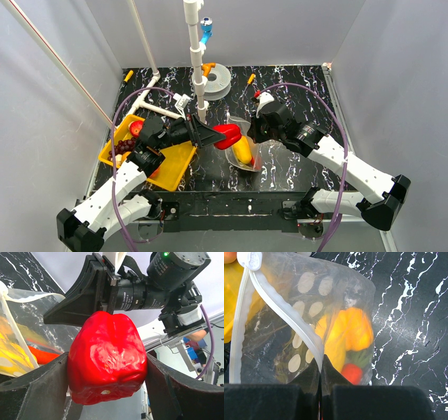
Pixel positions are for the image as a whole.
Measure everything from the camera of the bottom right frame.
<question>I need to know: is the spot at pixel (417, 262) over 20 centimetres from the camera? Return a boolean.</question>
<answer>True</answer>
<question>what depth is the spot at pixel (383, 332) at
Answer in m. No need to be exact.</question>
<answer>It's roughly 0.35 metres from the lens.</answer>
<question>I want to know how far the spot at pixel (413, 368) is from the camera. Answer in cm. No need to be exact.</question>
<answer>Close to 34 centimetres.</answer>
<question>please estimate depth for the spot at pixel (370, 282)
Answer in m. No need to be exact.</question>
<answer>The depth is 0.35 metres.</answer>
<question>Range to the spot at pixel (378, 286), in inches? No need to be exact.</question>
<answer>About 14 inches.</answer>
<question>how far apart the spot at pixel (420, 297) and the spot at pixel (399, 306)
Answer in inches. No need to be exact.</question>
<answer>Straight line: 2 inches.</answer>
